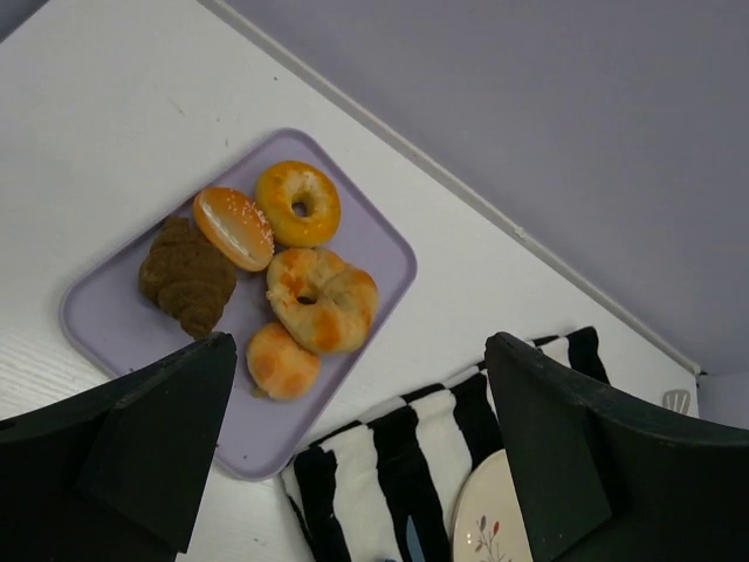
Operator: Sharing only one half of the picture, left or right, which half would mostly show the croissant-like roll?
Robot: left
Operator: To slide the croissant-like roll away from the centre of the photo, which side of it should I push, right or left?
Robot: right
